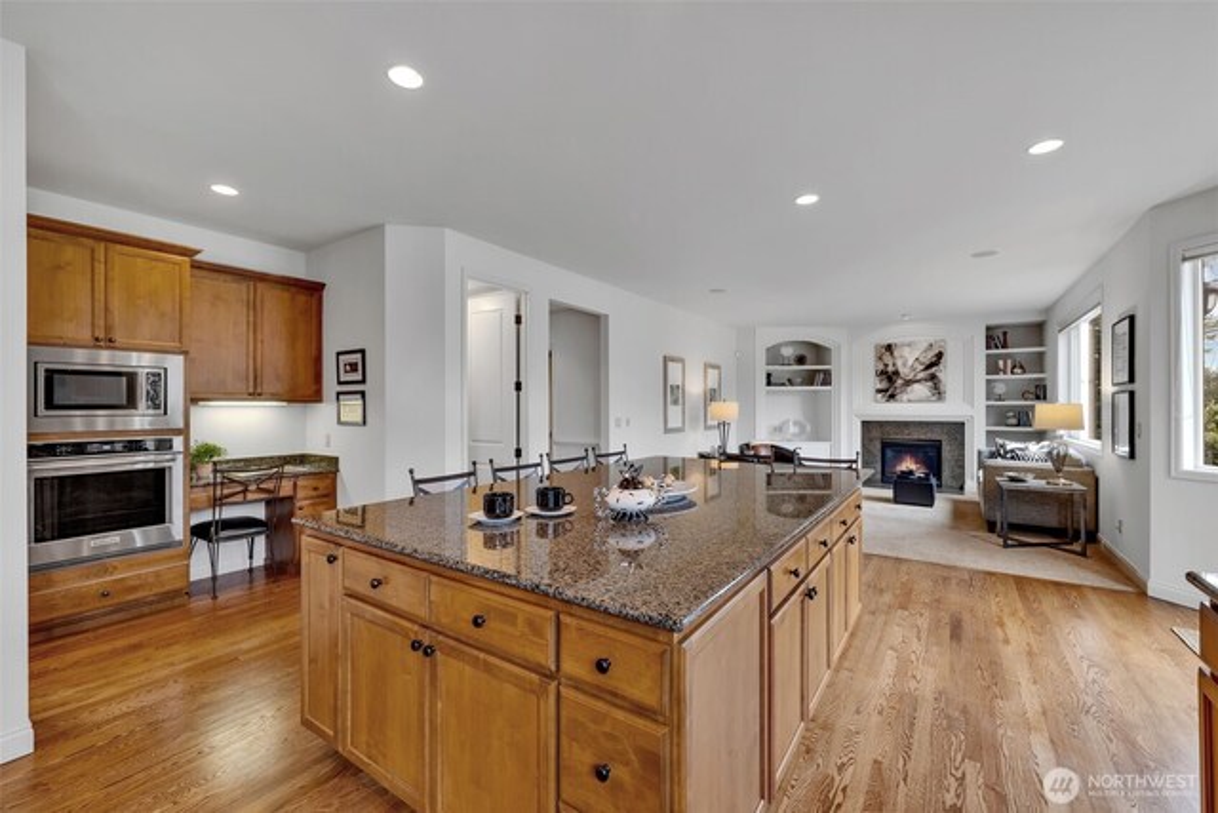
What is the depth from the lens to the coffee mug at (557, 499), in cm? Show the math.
Edge pixels: (535, 498), (573, 498)
Physical size parallel to the image plane ≈ 14.3 cm
Apparent size = 573 - 535 = 38 px
Focal length ≈ 530 px
Depth = focal length × physical size / apparent size = 530 × 14.3 / 38 = 199.4 cm
